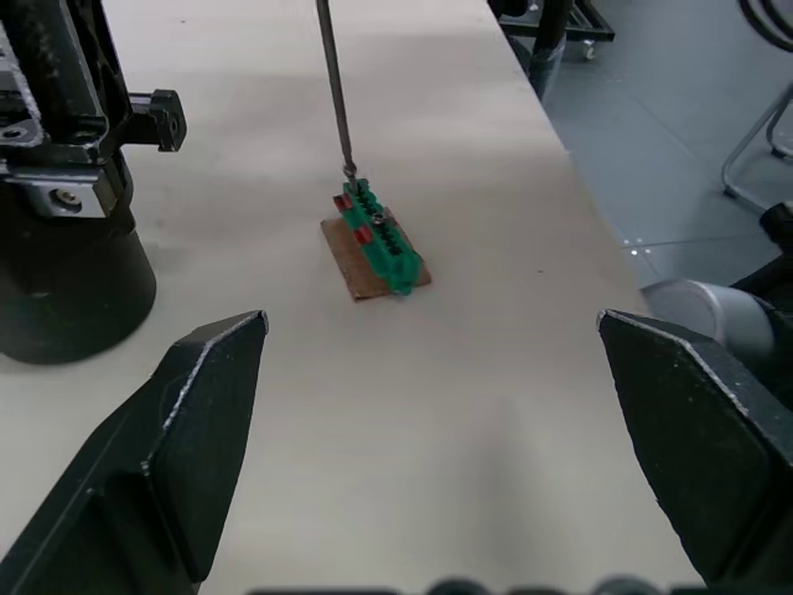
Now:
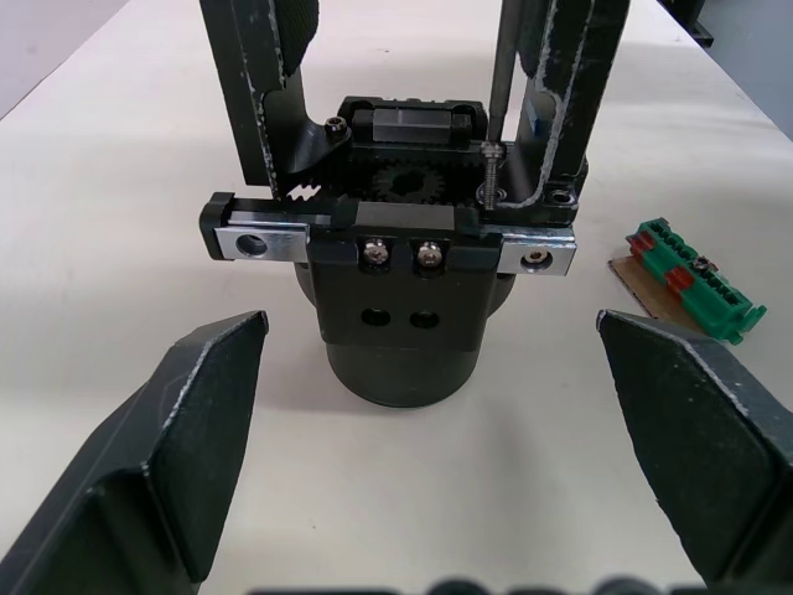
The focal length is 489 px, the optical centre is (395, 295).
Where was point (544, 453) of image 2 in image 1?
hidden
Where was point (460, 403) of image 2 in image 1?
[115, 356]
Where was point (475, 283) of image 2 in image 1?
out of view
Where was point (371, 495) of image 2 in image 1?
out of view
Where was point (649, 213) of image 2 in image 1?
[381, 178]
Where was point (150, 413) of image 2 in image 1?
on the gripper
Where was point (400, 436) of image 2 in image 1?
[41, 390]
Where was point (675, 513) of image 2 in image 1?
on the gripper
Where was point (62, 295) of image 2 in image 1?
out of view
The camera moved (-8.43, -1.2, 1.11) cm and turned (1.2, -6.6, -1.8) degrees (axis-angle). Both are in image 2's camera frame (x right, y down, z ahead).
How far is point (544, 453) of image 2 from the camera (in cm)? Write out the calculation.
Match in image 1: hidden, so can't triangulate
Depth by eye ≈ 12.9 cm
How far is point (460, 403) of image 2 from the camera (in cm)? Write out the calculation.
Match in image 1: (115, 356)
Lens distortion: small
Corrected for the turn = (115, 356) rotated by (-1.2, 6.6, 1.8) degrees = (183, 355)
Disparity in x = 183 - 460 = -277 px
Pixels from centre = 183 - 395 = -212 px
Depth = (focal length · move right - pixels from centre · move ahead) / disparity = (489 · (-8.43) - (-212) · 1.11) / (-277) = (-4122.27 - (-235.32)) / (-277) = -3886.95 / (-277) = 14.0 cm
